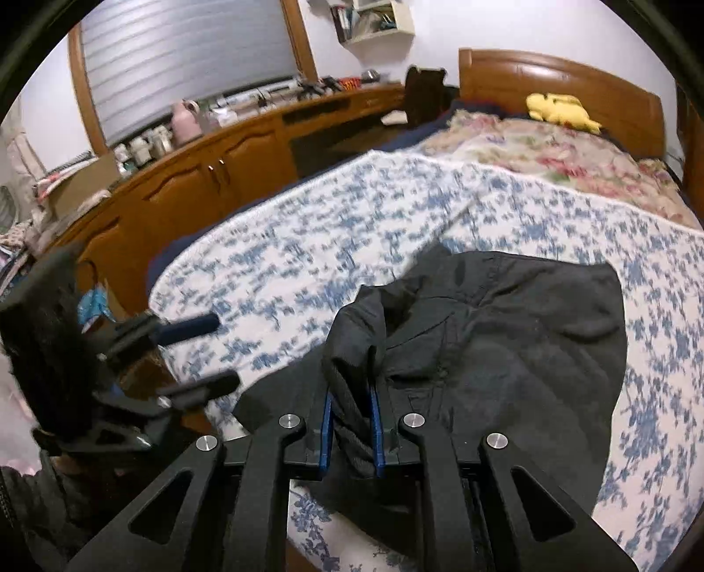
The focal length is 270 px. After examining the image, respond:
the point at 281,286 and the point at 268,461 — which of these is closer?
the point at 268,461

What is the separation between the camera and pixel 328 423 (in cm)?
8.1

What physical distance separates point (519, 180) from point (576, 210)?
0.174 metres

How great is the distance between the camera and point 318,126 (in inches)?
47.66

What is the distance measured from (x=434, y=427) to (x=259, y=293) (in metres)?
0.348

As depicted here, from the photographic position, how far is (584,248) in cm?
33.7

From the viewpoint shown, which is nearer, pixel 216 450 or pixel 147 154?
pixel 216 450

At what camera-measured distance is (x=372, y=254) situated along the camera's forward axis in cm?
41.2

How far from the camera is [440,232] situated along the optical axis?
0.423 metres

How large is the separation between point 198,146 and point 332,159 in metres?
0.721

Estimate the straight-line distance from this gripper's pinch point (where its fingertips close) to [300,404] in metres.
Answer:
0.043

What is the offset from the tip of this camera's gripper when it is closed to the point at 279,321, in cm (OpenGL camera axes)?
(-8.8, 1.3, -20.2)

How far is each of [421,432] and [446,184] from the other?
0.612 metres

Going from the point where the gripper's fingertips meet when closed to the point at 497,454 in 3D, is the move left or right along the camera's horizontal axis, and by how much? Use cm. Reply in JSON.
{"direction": "right", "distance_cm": 3.9}

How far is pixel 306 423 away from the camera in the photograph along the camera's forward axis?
0.079 metres

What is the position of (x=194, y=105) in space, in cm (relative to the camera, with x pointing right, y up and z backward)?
(-73.2, 92.0, -89.1)

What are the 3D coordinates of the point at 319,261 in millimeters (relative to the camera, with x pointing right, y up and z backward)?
(-48, 63, -422)

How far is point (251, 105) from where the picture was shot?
1.195 metres

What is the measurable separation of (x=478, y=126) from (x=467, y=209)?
37.09 inches

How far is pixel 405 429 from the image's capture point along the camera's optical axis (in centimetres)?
7.6

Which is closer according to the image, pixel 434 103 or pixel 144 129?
pixel 144 129

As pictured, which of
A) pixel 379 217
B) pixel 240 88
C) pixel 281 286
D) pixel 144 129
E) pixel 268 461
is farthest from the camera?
pixel 240 88

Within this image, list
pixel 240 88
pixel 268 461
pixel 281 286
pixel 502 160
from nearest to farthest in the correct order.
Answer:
pixel 268 461, pixel 281 286, pixel 502 160, pixel 240 88

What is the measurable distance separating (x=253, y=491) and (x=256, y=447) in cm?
1.6

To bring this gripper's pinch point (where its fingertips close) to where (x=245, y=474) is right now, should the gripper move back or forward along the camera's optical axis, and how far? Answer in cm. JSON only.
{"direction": "back", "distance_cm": 7.3}

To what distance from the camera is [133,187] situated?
69.6cm

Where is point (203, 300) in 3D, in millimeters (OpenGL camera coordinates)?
(-234, 3, -397)
